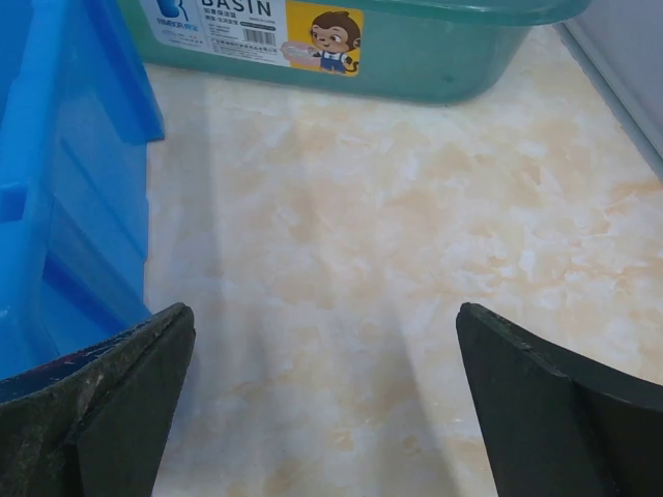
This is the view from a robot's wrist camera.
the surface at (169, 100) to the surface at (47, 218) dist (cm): 19
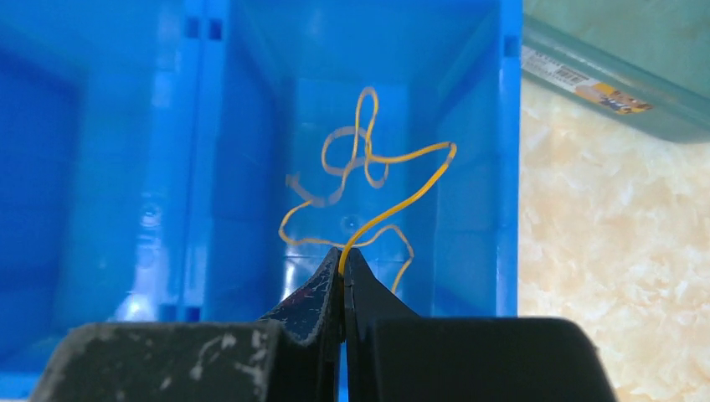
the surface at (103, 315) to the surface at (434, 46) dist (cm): 30
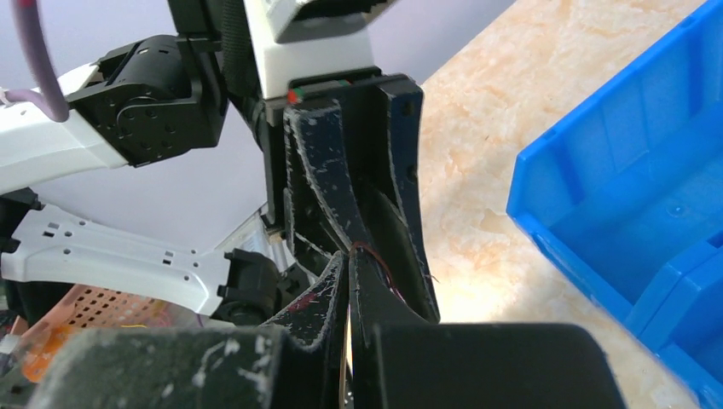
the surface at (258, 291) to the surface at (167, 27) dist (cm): 41
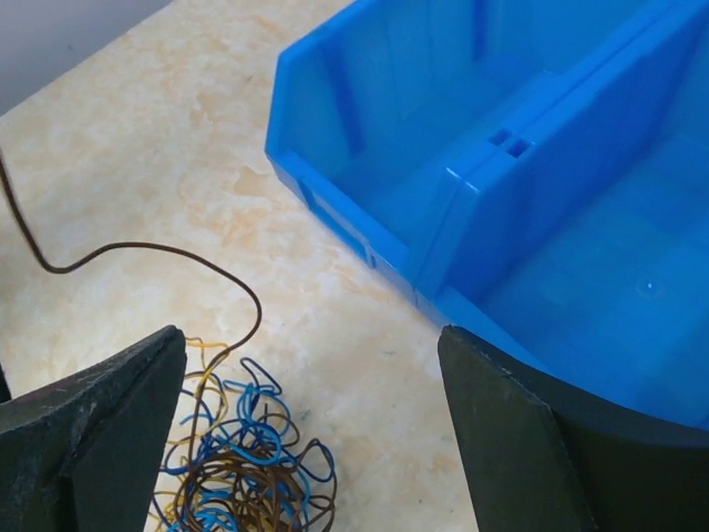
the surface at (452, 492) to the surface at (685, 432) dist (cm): 21
